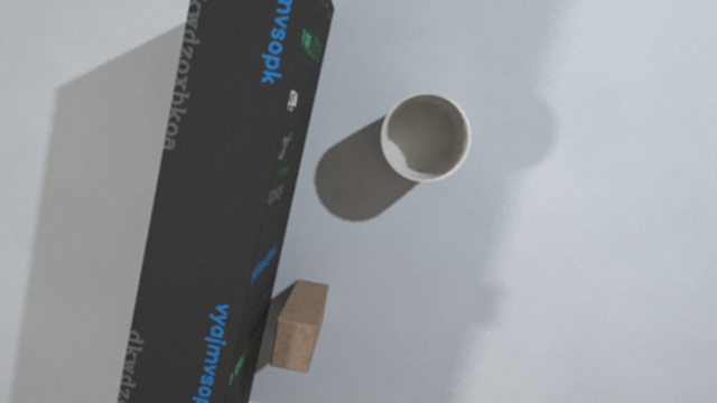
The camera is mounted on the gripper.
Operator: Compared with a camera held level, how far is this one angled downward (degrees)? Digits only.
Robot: 82
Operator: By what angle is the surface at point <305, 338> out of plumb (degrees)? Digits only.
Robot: 90
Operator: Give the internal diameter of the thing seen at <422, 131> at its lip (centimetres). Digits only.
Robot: 4.5
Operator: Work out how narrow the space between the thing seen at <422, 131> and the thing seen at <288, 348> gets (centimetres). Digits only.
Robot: 8.4
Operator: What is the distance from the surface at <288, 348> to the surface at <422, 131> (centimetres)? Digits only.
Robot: 14.5
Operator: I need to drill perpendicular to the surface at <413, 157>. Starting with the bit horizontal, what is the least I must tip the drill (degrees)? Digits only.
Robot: 90
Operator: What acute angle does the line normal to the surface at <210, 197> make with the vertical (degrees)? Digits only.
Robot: 0
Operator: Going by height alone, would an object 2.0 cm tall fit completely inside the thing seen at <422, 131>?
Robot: Yes.
